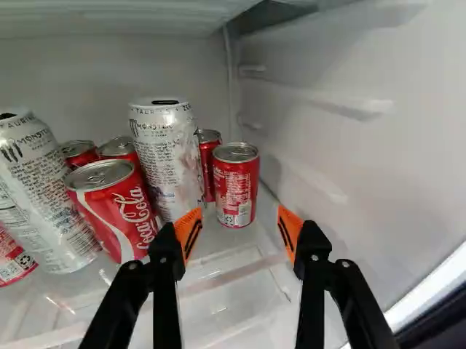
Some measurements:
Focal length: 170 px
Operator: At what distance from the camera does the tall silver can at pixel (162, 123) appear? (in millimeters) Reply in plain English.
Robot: I'd estimate 158 mm.
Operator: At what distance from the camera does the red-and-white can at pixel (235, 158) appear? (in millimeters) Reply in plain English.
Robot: I'd estimate 194 mm.
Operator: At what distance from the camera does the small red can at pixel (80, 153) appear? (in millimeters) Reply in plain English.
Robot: I'd estimate 174 mm.
